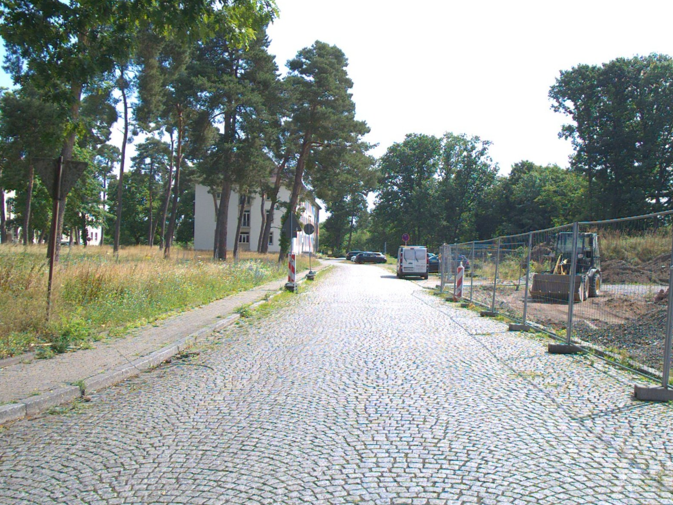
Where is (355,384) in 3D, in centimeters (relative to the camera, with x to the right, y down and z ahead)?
(21, 143, 786)

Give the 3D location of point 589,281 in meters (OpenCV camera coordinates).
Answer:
(9.82, 1.05, 26.55)

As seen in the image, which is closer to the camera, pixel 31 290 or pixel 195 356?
pixel 195 356

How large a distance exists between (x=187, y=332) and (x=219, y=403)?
594cm

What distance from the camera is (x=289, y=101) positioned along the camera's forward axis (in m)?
53.0

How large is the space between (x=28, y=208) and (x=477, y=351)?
6806 cm

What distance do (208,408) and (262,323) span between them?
8.07 m

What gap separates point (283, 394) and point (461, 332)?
23.2 ft

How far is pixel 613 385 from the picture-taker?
8133 millimetres

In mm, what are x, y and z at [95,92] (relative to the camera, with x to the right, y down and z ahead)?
(-3106, -1969, 9033)

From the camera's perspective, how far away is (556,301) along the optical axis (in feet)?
82.3

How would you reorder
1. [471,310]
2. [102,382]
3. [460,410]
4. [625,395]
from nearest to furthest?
1. [460,410]
2. [625,395]
3. [102,382]
4. [471,310]

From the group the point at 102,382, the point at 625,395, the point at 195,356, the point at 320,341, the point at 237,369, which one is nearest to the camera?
the point at 625,395

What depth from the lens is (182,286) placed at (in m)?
18.2

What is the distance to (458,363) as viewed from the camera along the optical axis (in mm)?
9552

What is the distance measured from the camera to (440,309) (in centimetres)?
1929

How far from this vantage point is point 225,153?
1932 inches

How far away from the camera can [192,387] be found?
786 centimetres

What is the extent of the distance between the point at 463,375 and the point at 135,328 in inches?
265

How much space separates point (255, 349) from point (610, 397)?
5449 millimetres

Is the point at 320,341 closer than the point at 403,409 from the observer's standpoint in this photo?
No

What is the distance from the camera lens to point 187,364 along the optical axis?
9.09m

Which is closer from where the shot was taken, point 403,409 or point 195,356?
point 403,409
